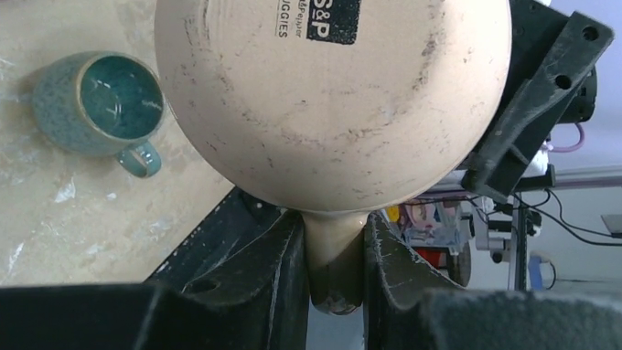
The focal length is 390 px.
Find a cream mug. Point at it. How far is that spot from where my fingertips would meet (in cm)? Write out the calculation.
Where the fingertips would meet: at (337, 205), depth ≈ 14.8 cm
Cream mug: at (334, 17), depth ≈ 7.8 cm
Forward = object depth − fingertip depth = 7.8 − 14.8 = -7.0 cm
Right of the fingertips ≈ 0.3 cm
Down from the fingertips ≈ -4.9 cm
Straight-line distance = √(forward² + right² + down²) = √((-7.0)² + 0.3² + (-4.9)²) = 8.5 cm
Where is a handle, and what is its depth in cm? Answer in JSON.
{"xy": [137, 157], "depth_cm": 42.0}
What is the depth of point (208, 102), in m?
0.082
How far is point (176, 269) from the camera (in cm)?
50.9
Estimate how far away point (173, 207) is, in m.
0.516
